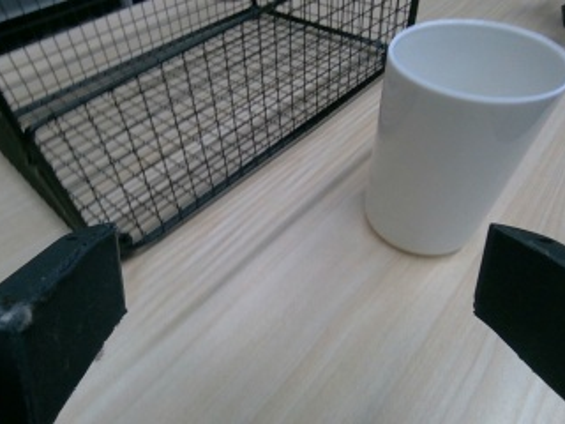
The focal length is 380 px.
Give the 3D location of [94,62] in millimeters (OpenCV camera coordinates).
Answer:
(-192, -152, 380)

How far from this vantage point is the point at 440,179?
172mm

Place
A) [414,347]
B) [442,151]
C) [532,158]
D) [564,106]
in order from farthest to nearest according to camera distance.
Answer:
[564,106] → [532,158] → [414,347] → [442,151]

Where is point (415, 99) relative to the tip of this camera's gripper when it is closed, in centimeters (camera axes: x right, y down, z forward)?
(4.8, -5.2, 4.0)

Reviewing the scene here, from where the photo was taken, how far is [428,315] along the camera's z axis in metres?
0.193

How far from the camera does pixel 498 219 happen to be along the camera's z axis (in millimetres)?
235

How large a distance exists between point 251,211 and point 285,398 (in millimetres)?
113

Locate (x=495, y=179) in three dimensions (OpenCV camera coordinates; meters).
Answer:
(0.094, -0.014, 0.173)

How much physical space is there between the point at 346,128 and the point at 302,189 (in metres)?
0.077

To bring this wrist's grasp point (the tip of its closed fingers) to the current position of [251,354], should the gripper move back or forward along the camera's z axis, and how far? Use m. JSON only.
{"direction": "forward", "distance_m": 0.066}

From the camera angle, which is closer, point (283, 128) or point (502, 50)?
point (502, 50)

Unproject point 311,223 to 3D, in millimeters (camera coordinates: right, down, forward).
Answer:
(17, 7, 234)

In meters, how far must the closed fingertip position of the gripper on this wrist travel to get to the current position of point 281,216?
0.125

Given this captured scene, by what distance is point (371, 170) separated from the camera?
210mm

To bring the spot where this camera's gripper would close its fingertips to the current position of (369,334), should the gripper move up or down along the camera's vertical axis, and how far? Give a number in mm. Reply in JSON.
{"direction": "down", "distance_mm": 51}

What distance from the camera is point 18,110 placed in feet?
1.040

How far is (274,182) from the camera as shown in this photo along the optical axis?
25.9cm

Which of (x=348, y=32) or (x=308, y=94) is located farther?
(x=348, y=32)

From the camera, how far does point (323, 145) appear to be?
0.286 m

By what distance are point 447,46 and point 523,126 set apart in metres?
0.068

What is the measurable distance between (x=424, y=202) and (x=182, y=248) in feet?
0.441

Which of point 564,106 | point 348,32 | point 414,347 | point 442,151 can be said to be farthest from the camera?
point 348,32

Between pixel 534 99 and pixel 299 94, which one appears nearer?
pixel 534 99

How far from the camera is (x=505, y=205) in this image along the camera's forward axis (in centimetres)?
24.2

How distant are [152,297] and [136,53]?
0.969 feet

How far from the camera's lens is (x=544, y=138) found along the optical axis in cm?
28.7

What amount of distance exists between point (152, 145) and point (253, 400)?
19.5 centimetres
